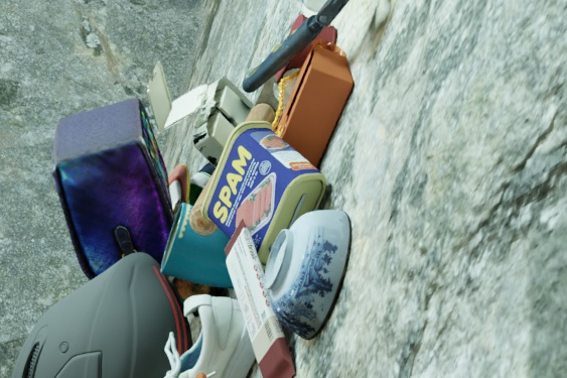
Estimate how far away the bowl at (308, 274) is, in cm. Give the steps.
Opposite edges: (338, 209), (296, 335)
True size ≈ 11.2 cm
Size in the image = sqrt((338 - 296)^2 + (335 - 209)^2) = 133 px
Focal length ≈ 920 px
Distance = focal length * true size / size in the image = 920 * 11.2 / 133 = 77.5 cm
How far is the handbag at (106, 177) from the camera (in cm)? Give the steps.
Opposite edges: (115, 103), (160, 263)
True size ≈ 21.3 cm
Size in the image = sqrt((160 - 115)^2 + (263 - 103)^2) = 166 px
Distance = focal length * true size / size in the image = 920 * 21.3 / 166 = 118.0 cm
